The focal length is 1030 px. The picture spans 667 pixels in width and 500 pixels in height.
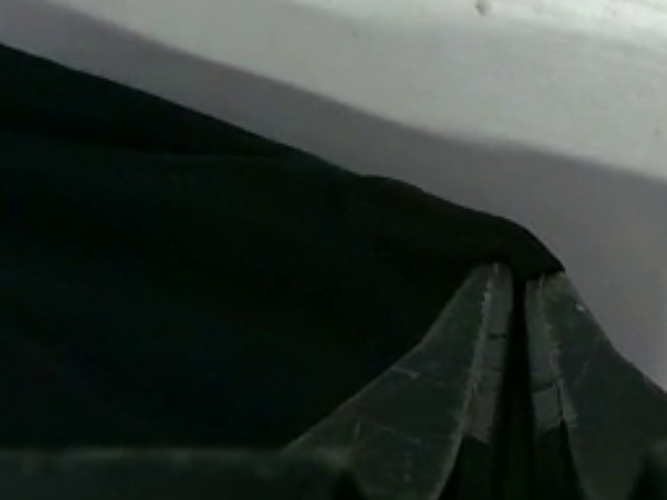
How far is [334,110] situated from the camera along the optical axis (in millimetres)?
227

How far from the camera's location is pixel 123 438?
24.9 cm

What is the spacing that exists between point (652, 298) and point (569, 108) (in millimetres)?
41

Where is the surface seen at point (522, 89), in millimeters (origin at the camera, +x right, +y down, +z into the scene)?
(38, -32, 202)

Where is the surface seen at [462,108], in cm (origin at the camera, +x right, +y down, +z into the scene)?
(2.7, -2.9, 21.0)

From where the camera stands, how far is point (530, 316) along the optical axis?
0.426 ft

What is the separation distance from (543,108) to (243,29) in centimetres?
7.4

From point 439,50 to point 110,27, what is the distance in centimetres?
8.9

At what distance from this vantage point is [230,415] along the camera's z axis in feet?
0.757

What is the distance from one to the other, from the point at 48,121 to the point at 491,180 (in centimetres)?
8.9

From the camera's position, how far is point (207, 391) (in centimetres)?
22.8

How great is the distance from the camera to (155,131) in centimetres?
21.0

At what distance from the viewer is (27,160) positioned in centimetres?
21.9

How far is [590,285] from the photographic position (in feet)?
0.667

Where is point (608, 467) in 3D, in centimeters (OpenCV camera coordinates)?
(2.0, 1.6, 7.5)

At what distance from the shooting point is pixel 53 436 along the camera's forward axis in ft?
0.865

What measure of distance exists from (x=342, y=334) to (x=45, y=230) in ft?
0.216

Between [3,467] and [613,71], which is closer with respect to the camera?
[3,467]

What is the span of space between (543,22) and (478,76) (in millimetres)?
18
